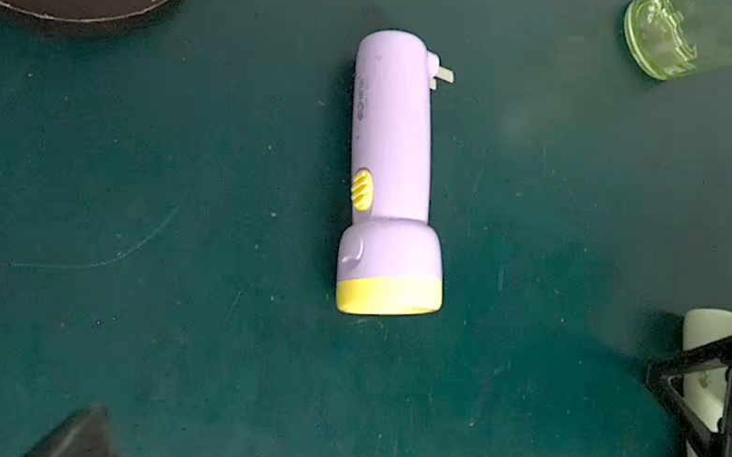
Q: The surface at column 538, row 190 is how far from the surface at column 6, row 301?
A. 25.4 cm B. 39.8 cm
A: A
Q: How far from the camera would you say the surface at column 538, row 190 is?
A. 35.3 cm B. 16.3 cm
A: A
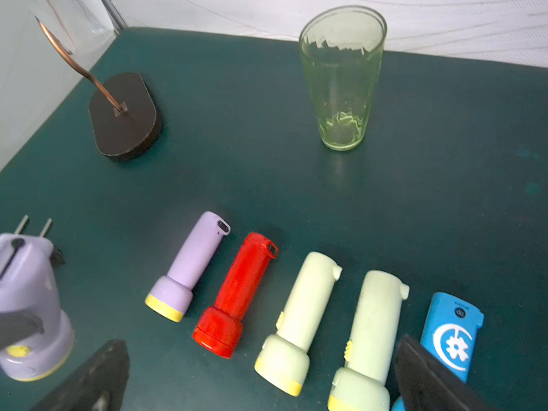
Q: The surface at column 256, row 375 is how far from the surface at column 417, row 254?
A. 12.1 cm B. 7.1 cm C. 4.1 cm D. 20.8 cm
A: D
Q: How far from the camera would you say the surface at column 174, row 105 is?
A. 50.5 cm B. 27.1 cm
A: A
